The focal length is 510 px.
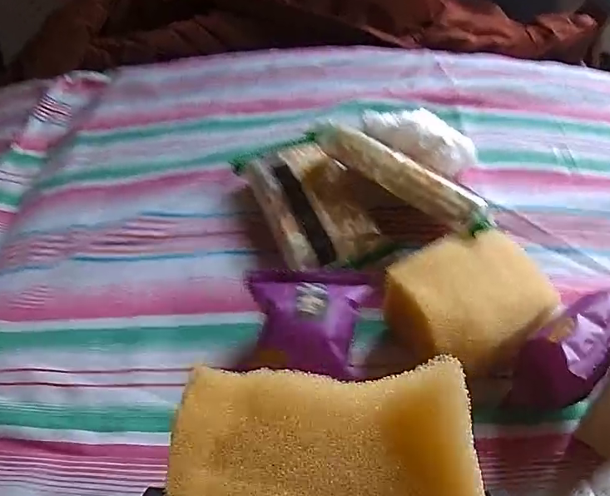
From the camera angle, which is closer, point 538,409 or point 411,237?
point 538,409

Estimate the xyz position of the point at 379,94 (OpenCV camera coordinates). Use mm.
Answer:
(54, -117, 373)

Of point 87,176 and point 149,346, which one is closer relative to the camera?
point 149,346

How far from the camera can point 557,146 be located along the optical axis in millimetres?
327

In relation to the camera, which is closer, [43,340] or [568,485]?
[568,485]

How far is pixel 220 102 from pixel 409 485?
1.131ft

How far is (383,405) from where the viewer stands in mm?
103

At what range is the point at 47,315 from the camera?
25.5cm

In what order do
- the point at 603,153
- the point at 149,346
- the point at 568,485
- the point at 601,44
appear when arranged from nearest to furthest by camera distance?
the point at 568,485, the point at 149,346, the point at 603,153, the point at 601,44

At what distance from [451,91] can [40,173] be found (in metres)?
0.318

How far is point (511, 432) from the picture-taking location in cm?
19.3

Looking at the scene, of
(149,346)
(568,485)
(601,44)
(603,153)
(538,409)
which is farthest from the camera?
(601,44)

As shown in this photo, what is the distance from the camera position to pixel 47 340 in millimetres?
243

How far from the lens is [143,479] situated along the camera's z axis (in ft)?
0.623

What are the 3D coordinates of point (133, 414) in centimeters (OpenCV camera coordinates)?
(-7.8, 7.1, 21.2)

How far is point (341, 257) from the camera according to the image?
9.76 inches

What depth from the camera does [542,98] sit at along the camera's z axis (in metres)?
0.369

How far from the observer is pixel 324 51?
0.434m

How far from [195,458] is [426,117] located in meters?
0.250

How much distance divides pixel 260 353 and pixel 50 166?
0.824 ft

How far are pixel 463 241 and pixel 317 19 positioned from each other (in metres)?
0.351

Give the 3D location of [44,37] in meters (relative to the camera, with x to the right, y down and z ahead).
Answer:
(-0.327, -0.286, 0.559)

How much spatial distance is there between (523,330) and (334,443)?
12.8cm
